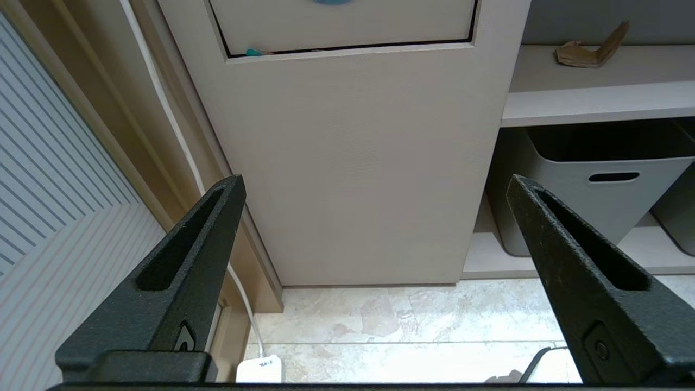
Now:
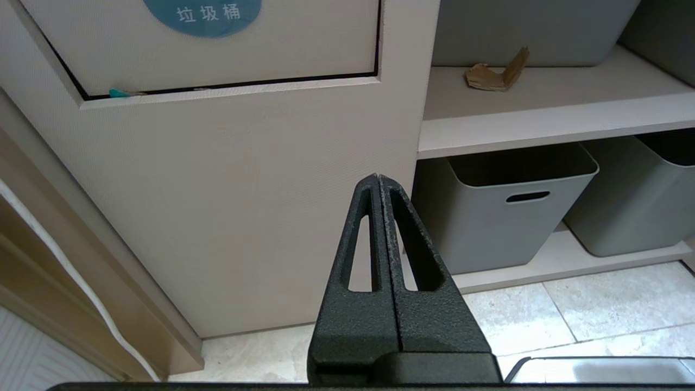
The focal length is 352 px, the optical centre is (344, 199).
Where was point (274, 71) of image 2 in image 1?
[380, 36]
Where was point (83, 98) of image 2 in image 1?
[228, 56]
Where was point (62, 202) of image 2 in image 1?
[202, 141]
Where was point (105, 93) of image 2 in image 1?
[243, 53]
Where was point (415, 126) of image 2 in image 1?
[502, 93]
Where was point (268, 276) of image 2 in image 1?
[349, 231]
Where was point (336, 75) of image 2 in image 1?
[433, 41]
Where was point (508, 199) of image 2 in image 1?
[591, 177]
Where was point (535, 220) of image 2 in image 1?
[619, 205]
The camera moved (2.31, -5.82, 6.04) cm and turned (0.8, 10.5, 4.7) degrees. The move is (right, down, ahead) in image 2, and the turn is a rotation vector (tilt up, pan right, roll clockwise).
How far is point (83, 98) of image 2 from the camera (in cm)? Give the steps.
Match in image 1: (228, 56)
Lens distortion: small
Without the rotation = (228, 56) rotated by (-0.8, -10.5, -4.7) degrees = (139, 63)
Shift in x = 139 − 83 = 56 px
Pixels from centre = 139 − 344 = -205 px
Depth = (focal length × move right − pixels from centre × move ahead) ÷ shift = (352 × 2.31 − (-205) × 6.04) ÷ 56 = (813.12 − (-1238.2)) ÷ 56 = 2051.32 ÷ 56 = 36.6 cm
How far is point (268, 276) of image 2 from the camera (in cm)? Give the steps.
Match in image 1: (349, 231)
Lens distortion: small
Without the rotation = (349, 231) rotated by (-0.8, -10.5, -4.7) degrees = (287, 239)
Shift in y = 239 − 276 = -37 px
Pixels from centre = 239 − 199 = 40 px
Depth = (focal length × move down − pixels from centre × move ahead) ÷ shift = (352 × (-5.82) − 40 × 6.04) ÷ (-37) = (-2048.64 − 241.6) ÷ (-37) = -2290.24 ÷ (-37) = 61.9 cm
